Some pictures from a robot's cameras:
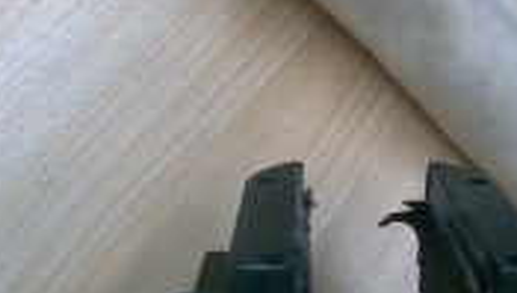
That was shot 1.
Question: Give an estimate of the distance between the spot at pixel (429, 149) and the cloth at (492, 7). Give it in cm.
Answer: Approx. 3.2 cm

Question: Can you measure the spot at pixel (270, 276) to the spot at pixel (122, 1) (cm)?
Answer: Approx. 8.2 cm

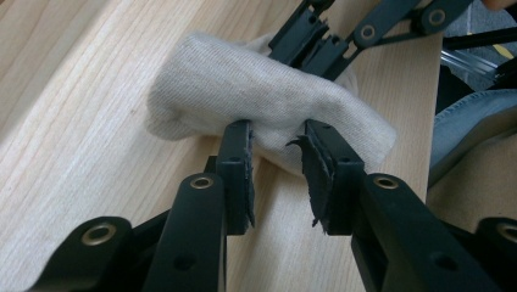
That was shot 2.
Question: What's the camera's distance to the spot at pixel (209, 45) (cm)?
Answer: Approx. 8.8 cm

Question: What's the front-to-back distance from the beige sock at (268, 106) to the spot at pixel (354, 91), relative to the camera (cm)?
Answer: Approx. 6.3 cm

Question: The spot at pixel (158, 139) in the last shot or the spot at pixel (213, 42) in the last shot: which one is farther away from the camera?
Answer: The spot at pixel (158, 139) in the last shot

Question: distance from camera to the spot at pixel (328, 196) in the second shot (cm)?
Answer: Approx. 7.7 cm

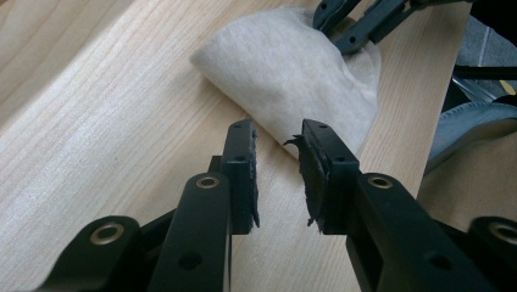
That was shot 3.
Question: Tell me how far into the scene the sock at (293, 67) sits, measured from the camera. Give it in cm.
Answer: Approx. 12.5 cm

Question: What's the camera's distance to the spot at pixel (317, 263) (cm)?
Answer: Approx. 13.4 cm

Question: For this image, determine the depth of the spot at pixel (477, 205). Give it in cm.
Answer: Approx. 19.3 cm

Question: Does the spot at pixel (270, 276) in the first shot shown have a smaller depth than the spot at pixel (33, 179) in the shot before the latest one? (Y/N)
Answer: Y

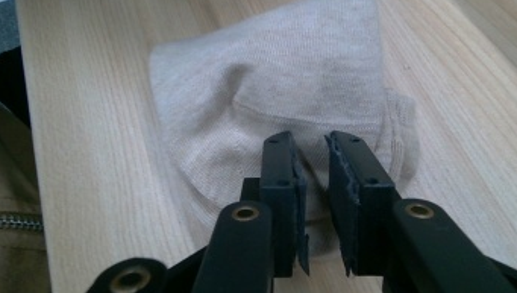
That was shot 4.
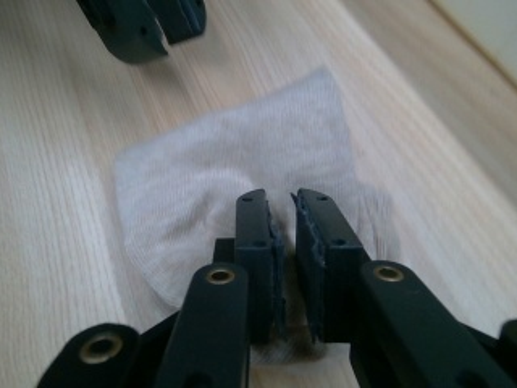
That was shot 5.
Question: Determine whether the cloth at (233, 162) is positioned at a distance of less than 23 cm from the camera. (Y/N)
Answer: Y

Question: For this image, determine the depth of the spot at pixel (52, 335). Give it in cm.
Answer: Approx. 11.6 cm

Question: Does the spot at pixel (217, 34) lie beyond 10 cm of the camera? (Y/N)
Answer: Y

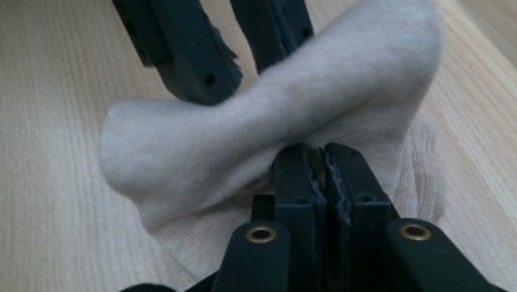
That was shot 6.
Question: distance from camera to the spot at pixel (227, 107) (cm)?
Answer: Approx. 7.6 cm

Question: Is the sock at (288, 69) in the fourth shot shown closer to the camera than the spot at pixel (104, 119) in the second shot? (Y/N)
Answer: Y

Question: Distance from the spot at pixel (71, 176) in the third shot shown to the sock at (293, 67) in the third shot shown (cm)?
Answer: Approx. 11.2 cm

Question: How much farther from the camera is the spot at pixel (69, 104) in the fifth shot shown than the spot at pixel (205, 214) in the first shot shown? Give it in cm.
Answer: 3.2 cm

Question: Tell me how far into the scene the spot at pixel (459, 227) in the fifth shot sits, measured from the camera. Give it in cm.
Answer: Approx. 13.6 cm

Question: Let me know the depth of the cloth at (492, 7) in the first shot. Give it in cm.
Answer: Approx. 13.6 cm

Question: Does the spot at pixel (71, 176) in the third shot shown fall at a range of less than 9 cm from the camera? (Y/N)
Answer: N

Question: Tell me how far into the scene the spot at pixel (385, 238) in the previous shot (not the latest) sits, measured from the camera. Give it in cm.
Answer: Approx. 12.3 cm

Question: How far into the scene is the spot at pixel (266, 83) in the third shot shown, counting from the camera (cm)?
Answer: Approx. 12.3 cm

